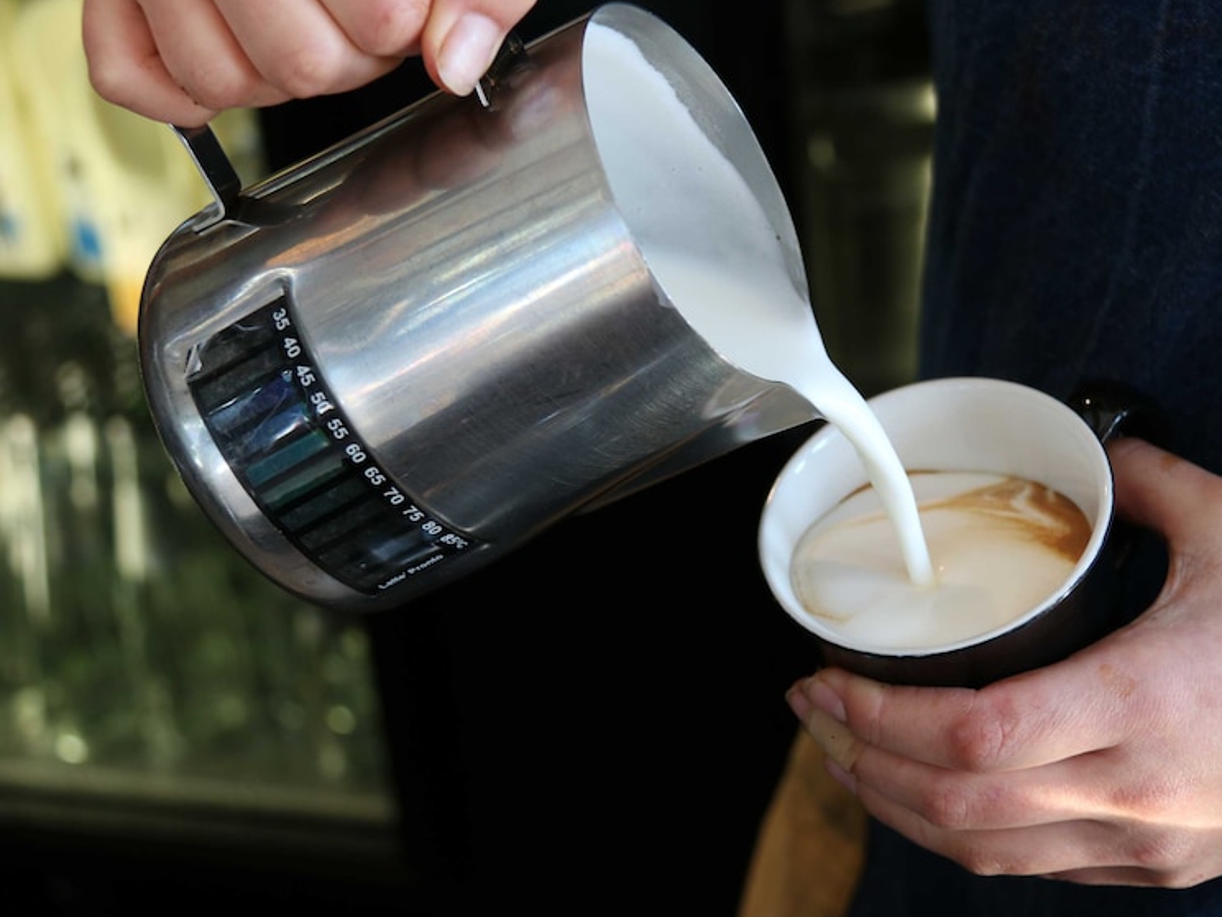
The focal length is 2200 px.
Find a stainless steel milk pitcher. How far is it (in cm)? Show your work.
Position in the image: (444, 334)
Edge pixels: (178, 467), (769, 171)
Size in the image = √((769 − 178)² + (467 − 171)²) = 661 px
Physical size ≈ 13.6 cm
Distance from the camera = focal length × physical size / size in the image = 2200 × 13.6 / 661 = 45.3 cm
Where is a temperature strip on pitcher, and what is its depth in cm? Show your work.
Position in the image: (309, 457)
Edge pixels: (214, 336), (408, 579)
Size in the image = √((408 − 214)² + (579 − 336)²) = 311 px
Physical size ≈ 6.4 cm
Distance from the camera = focal length × physical size / size in the image = 2200 × 6.4 / 311 = 45.3 cm
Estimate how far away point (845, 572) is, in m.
0.524
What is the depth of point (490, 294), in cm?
44.5
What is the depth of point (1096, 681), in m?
0.456
